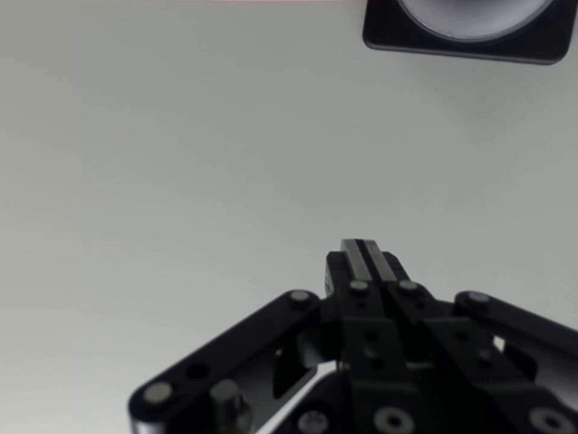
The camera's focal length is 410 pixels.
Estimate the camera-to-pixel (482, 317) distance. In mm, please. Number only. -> 117
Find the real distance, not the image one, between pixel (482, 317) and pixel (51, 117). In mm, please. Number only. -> 278
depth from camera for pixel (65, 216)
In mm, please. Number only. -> 284
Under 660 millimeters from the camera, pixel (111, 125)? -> Yep.
